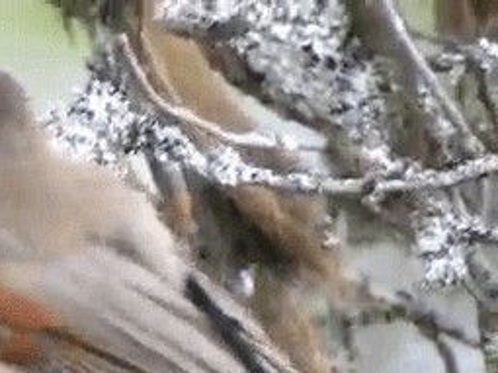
**Length of the straight line joining the point at <239, 22> and the bare twig located at <194, 118>? Answer in millimetres. Reply in plain English.**
About 59 mm.

**What is the depth value of the bare twig located at <194, 118>? Answer in millimetres. Reply in plain English.**
Its depth is about 931 mm.

**Please compute the straight-line distance between the point at <309, 36> and the point at <364, 16>. Answer in millimetres. Reply in plain English.**
approx 20 mm

**Compute the depth of the point at <239, 22> in camera coordinates. Answer in millimetres. Reply in plain English.**
Depth: 973 mm.

